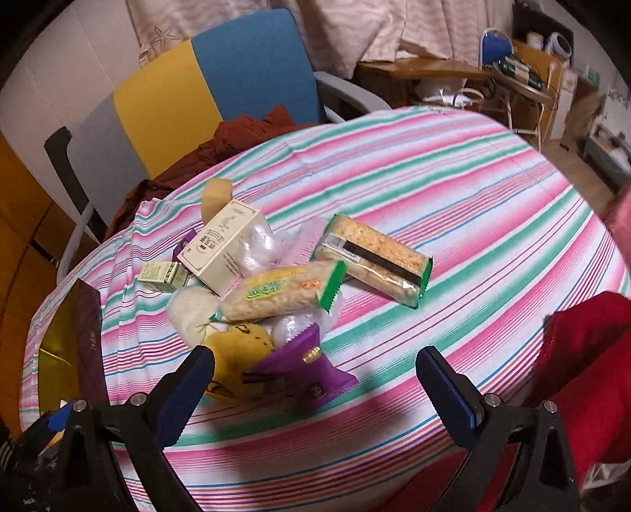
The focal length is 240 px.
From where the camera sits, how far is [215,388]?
0.159 m

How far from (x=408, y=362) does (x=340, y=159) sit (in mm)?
290

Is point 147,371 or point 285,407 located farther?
point 147,371

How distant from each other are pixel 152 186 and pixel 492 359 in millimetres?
824

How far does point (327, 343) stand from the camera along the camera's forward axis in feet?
0.668

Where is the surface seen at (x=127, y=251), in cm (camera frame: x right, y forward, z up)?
(-34.6, 35.0, 4.5)

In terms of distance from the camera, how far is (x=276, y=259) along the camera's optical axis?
22.2 centimetres

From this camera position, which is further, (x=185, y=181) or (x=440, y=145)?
(x=185, y=181)

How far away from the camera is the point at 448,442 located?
0.439 ft

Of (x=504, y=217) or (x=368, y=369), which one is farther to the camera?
(x=504, y=217)

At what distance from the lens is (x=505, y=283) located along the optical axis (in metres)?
0.188

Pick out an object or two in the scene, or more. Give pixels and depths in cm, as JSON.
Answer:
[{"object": "striped tablecloth", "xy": [454, 205], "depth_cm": 25.1}]

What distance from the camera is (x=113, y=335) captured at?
0.259 m

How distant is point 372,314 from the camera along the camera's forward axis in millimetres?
208

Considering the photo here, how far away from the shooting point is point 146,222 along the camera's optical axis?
1.233 feet

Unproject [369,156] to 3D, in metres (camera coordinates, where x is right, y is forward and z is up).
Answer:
(0.082, 0.324, 0.177)

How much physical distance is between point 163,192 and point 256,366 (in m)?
0.652

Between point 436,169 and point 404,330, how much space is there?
9.34 inches
